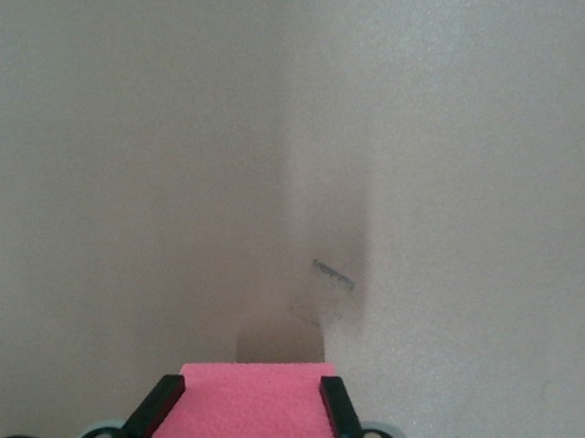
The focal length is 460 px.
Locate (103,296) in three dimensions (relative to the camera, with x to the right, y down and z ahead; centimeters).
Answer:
(-8.2, 3.4, 19.3)

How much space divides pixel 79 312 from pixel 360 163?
0.446ft

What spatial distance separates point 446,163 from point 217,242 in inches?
3.87

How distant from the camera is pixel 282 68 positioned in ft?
0.615

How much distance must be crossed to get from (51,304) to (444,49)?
19.6cm

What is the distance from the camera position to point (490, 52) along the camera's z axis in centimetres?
18.3

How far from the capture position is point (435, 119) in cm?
18.5

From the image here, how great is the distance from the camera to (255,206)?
18.9 cm

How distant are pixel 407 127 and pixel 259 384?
115 millimetres

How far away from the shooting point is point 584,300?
183mm

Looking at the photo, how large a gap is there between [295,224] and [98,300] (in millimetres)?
92

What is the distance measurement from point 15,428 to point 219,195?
0.141 m

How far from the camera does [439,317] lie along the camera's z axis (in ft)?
0.610

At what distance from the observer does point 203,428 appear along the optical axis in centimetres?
13.3

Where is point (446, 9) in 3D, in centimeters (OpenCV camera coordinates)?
(6.0, -8.1, 18.4)

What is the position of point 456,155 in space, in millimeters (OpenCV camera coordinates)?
(65, -25, 185)

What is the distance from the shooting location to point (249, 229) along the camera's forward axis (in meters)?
0.189

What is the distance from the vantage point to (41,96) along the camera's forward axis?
0.192m
